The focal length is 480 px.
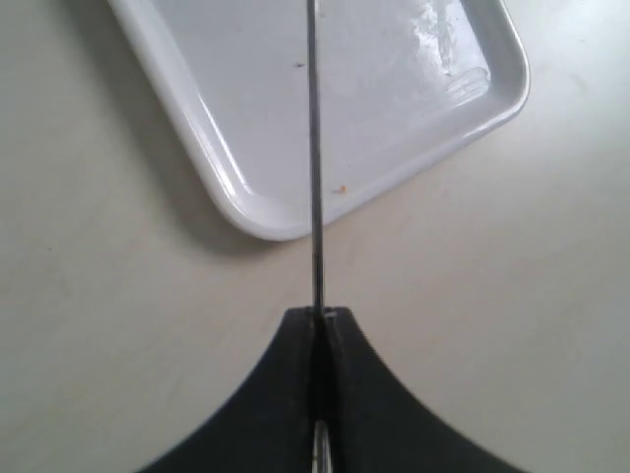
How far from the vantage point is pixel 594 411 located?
27.5cm

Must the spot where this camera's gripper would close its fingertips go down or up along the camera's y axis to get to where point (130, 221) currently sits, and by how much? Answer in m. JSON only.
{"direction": "up", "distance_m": 0.029}

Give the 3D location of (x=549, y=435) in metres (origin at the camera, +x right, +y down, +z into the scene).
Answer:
(0.125, 0.117, 0.260)

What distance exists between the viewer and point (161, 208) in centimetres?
19.2

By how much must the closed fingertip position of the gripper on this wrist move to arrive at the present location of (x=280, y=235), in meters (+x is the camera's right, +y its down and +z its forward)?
(-0.016, -0.023, 0.083)

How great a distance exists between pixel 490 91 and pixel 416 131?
0.183ft

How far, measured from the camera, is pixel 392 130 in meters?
0.238

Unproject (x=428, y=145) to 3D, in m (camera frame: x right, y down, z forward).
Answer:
(0.058, -0.035, 0.245)

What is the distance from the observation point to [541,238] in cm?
27.2

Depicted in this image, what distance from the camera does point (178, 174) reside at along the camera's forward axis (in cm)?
19.6

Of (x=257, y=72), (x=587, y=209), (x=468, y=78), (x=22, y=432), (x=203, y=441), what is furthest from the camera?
(x=587, y=209)

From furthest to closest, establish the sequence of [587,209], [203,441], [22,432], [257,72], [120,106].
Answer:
[587,209] → [257,72] → [120,106] → [22,432] → [203,441]

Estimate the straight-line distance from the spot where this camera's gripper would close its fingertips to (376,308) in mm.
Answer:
110

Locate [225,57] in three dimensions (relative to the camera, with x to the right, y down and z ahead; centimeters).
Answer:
(-3.7, -6.7, 20.7)

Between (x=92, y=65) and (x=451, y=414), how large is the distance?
221 millimetres

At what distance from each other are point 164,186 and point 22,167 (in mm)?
49

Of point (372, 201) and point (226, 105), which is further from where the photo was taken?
point (372, 201)

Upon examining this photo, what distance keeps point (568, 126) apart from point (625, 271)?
9.5 cm

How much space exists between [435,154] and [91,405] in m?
0.183

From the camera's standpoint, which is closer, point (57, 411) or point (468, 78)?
point (57, 411)

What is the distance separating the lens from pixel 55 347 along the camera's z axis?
17.3 cm

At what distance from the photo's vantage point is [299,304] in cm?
21.1

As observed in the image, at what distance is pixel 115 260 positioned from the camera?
18.4cm

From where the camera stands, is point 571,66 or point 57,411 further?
point 571,66

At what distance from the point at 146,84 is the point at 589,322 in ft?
0.872

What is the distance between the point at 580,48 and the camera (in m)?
0.301

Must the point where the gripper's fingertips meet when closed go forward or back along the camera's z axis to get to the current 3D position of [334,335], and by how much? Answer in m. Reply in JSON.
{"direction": "back", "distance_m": 0.021}
